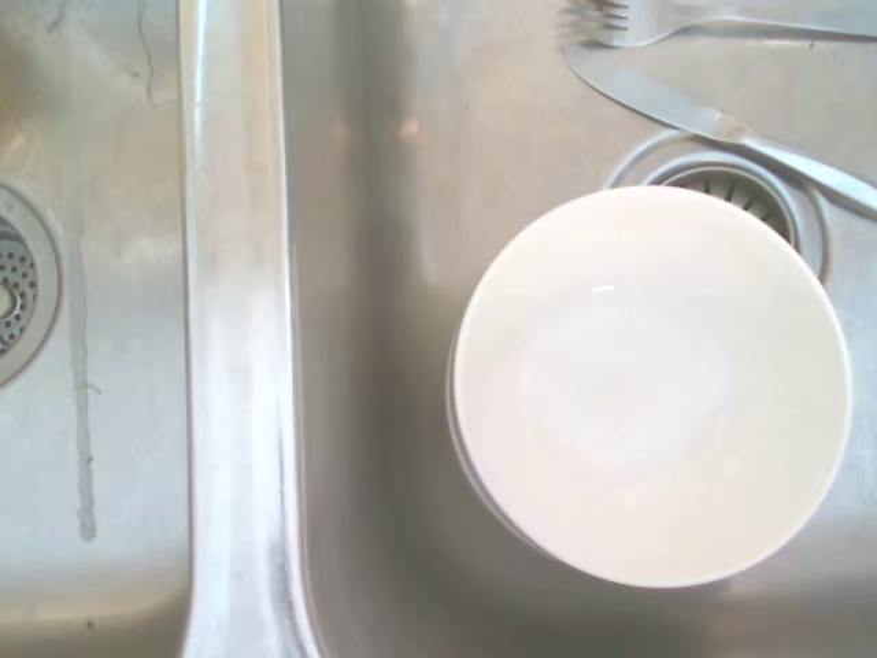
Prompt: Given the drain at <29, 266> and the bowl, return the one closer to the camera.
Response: the bowl

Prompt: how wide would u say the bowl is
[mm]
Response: 156mm

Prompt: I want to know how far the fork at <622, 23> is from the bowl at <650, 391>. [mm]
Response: 208mm

